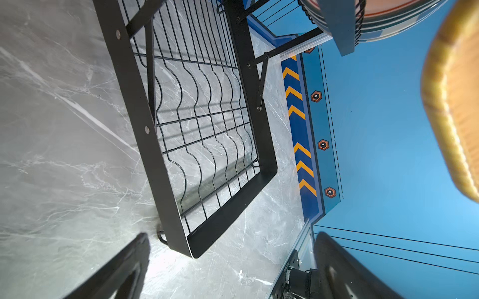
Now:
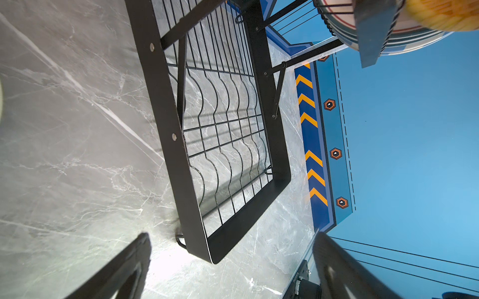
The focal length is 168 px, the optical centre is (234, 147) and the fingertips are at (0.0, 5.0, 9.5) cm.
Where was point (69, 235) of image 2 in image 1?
[34, 238]
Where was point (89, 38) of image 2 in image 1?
[48, 25]
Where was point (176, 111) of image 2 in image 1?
[146, 102]
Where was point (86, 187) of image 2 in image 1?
[52, 186]
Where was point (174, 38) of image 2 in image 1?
[139, 24]
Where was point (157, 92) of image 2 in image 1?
[126, 83]
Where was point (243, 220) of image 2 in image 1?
[228, 213]
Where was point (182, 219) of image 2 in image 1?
[161, 215]
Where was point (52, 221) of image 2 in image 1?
[13, 223]
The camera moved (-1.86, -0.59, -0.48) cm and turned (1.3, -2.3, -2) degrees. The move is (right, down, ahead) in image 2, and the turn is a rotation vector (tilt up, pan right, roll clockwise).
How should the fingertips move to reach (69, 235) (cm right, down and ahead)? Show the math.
In image 1: (34, 238)
Lens distortion: small
Corrected for the turn = (34, 238) rotated by (-1.3, 2.3, 2) degrees = (44, 232)
Disparity in x = 44 − 69 = -25 px
Pixels from centre = 44 − 234 = -190 px
Depth = (focal length × move right − pixels from centre × move ahead) ÷ disparity = (168 × (-1.86) − (-190) × (-0.48)) ÷ (-25) = (-312.48 − 91.2) ÷ (-25) = -403.68 ÷ (-25) = 16.1 cm
Right of the camera ≈ -15.8 cm
Down from the camera ≈ 8.0 cm
From the fingertips = (right, down, depth) − fingertips = (-15.8, 8.0, 16.1) − (0.0, 5.0, 9.5) = (-15.8, 3.0, 6.6) cm
Would the fingertips close on that exact spot? no
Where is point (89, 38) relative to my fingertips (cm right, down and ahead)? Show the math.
In image 1: (48, 25)
Lens distortion: small
Corrected for the turn = (48, 25) rotated by (-1.3, 2.3, 2) degrees = (69, 30)
Disparity in x = 69 − 89 = -20 px
Pixels from centre = 69 − 234 = -165 px
Depth = (focal length × move right − pixels from centre × move ahead) ÷ disparity = (168 × (-1.86) − (-165) × (-0.48)) ÷ (-20) = (-312.48 − 79.2) ÷ (-20) = -391.68 ÷ (-20) = 19.6 cm
Right of the camera ≈ -17.0 cm
Down from the camera ≈ -12.0 cm
From the fingertips = (right, down, depth) − fingertips = (-17.0, -12.0, 19.6) − (0.0, 5.0, 9.5) = (-17.0, -17.0, 10.1) cm
Would the fingertips close on that exact spot? no
